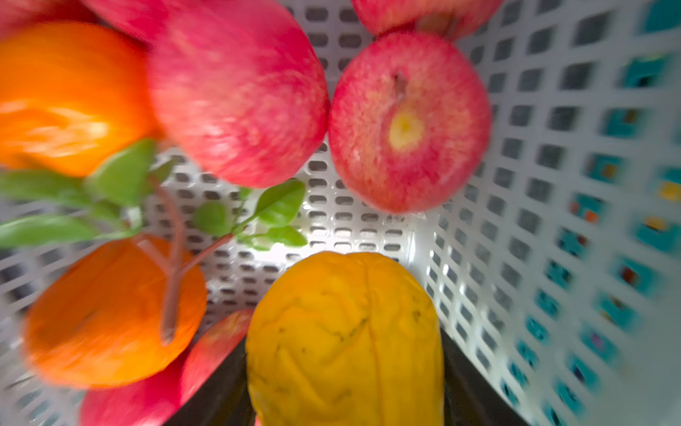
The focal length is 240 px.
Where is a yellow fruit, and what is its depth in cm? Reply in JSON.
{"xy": [344, 332], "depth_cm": 6.4}
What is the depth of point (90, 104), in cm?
7.5
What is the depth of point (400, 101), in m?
0.07
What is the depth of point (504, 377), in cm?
9.5
